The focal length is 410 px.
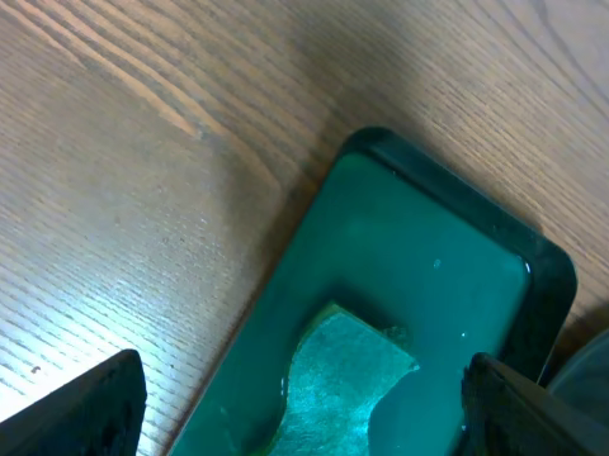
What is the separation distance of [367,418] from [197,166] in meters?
0.185

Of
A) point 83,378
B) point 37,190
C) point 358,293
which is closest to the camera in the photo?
point 83,378

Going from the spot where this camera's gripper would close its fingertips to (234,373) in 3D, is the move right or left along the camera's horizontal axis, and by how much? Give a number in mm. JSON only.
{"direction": "left", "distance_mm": 42}

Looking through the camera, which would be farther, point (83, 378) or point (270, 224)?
point (270, 224)

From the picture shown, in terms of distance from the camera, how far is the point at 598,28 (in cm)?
33.7

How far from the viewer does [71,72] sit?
0.239 metres

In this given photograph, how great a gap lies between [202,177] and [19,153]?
10.1 centimetres

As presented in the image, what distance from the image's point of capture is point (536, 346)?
0.273m

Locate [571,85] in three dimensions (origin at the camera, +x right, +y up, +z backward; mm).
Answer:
(215, 115, -328)

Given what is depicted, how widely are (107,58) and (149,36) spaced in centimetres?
2.9

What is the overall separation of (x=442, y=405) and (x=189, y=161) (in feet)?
0.775

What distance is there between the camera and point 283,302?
261 mm

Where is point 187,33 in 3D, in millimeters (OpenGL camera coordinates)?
(-73, 122, -257)

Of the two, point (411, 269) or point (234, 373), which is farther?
point (411, 269)

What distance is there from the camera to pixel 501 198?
12.08 inches

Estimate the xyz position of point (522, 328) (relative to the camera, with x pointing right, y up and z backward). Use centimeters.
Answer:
(15.3, -7.1, -28.9)

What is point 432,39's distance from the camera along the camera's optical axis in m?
0.299

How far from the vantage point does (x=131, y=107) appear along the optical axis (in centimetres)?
24.7

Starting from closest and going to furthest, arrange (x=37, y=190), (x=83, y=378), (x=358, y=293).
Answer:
(x=83, y=378)
(x=37, y=190)
(x=358, y=293)

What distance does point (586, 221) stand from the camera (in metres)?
0.326

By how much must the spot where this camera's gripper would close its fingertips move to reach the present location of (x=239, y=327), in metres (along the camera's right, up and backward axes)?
(-0.040, -0.028, -0.160)

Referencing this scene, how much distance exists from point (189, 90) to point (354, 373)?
199 mm

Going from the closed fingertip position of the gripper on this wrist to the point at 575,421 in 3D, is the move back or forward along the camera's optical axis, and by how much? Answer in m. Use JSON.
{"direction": "back", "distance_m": 0.032}

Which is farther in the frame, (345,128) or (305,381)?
(345,128)

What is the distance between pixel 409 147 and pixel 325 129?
56mm

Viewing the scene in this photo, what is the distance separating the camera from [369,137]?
271mm

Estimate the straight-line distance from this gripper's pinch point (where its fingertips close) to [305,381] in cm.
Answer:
15.3
